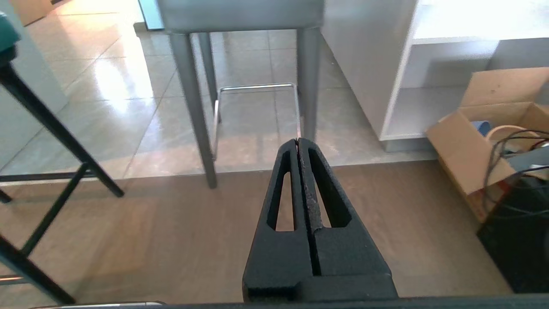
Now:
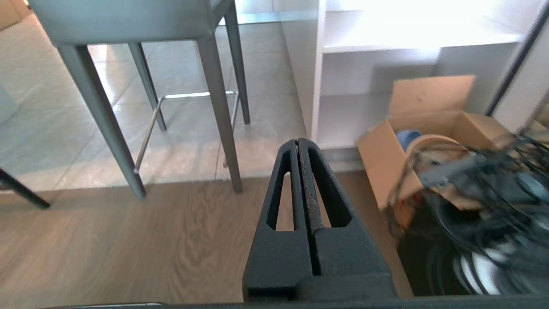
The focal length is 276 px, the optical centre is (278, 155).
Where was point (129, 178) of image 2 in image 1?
[206, 167]
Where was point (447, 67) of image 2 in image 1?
[504, 61]
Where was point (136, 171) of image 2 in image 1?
[214, 160]
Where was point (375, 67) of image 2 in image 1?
[432, 61]
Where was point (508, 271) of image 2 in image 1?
out of view
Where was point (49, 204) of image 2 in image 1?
[123, 192]
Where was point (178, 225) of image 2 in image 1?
[257, 212]
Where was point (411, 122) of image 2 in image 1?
[481, 112]
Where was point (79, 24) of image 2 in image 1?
[197, 12]
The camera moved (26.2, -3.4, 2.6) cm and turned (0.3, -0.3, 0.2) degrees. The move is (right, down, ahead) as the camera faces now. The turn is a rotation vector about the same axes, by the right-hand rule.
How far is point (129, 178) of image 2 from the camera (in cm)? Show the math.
Same point in image 1: (206, 167)
Lens distortion: small
Corrected for the turn = (206, 167) rotated by (-0.3, 0.3, -0.2) degrees = (208, 169)
Parallax in x = 208 - 129 = 79 px
Pixels from centre = 208 - 278 = -70 px
Depth = (focal length × move right - pixels from centre × move ahead) / parallax = (276 × 26.2 - (-70) × 2.6) / 79 = (7231.2 - (-182)) / 79 = 7413.2 / 79 = 93.8 cm
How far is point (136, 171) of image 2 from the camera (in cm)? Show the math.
Same point in image 1: (214, 160)
Lens distortion: small
Corrected for the turn = (214, 160) rotated by (-0.3, 0.3, -0.2) degrees = (216, 162)
Parallax in x = 216 - 136 = 80 px
Pixels from centre = 216 - 278 = -62 px
Depth = (focal length × move right - pixels from centre × move ahead) / parallax = (276 × 26.2 - (-62) × 2.6) / 80 = (7231.2 - (-161.2)) / 80 = 7392.4 / 80 = 92.4 cm
